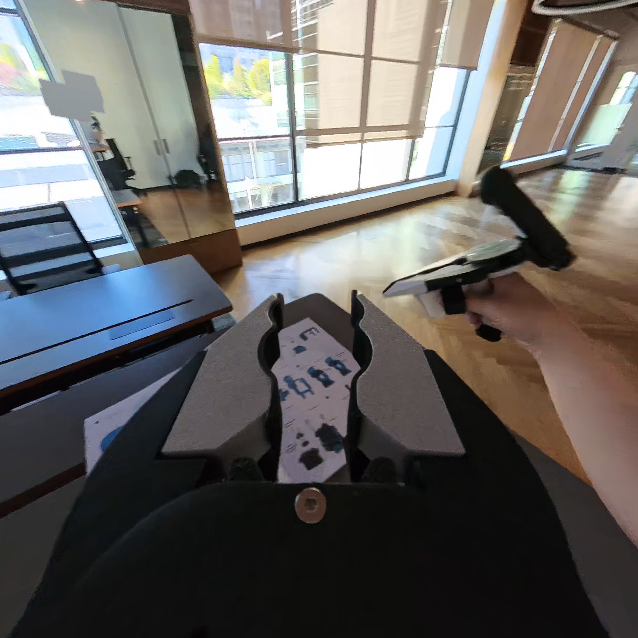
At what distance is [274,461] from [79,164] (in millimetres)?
3359

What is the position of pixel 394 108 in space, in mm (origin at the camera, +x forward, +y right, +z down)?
(4047, 1143, -3183)

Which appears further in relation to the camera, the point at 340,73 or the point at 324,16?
the point at 340,73

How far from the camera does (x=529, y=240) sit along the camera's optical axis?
27.7 cm

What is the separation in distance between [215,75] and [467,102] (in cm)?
451.1

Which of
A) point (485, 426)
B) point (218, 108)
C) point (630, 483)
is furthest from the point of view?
point (218, 108)

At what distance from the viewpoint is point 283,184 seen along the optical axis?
3660mm

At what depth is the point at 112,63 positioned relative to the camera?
180.3 centimetres

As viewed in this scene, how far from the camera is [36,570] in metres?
0.27

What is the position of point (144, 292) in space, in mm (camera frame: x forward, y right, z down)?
(1443, -943, -142)

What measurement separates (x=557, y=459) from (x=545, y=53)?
6642 mm

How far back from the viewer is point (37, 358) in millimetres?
1060

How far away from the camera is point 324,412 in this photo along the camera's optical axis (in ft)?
1.34

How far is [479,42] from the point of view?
4.24 m

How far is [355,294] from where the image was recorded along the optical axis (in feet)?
0.44

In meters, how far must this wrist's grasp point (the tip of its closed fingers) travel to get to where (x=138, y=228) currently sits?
2.81

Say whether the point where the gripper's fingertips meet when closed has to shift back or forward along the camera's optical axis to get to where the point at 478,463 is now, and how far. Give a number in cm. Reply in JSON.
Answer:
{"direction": "back", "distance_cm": 9.2}

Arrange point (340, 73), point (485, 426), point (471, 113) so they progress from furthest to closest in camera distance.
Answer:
point (471, 113) > point (340, 73) > point (485, 426)

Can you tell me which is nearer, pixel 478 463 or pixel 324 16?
pixel 478 463

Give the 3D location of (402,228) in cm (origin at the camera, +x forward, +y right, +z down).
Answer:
(404.6, 126.8, -136.9)

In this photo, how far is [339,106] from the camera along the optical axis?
3.55 meters

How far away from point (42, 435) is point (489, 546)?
56.1 centimetres

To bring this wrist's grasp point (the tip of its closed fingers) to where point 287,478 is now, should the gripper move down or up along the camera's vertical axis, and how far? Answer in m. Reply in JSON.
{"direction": "down", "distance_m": 0.213}

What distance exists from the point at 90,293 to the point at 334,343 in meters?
1.56

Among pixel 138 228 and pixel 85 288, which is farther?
pixel 138 228

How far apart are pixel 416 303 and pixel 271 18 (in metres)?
3.18

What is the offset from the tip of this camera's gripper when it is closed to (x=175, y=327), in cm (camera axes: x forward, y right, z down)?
(106.2, -64.8, 5.4)
